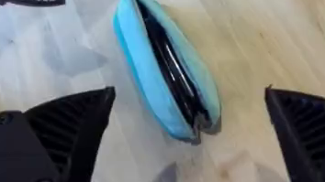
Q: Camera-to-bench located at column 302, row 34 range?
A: 0.48 metres
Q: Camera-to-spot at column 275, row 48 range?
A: 0.47 metres
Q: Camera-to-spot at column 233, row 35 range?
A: 0.49 metres
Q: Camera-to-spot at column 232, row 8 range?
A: 0.50 metres
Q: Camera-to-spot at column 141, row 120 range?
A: 0.46 metres
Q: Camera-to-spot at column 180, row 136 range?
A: 0.42 metres
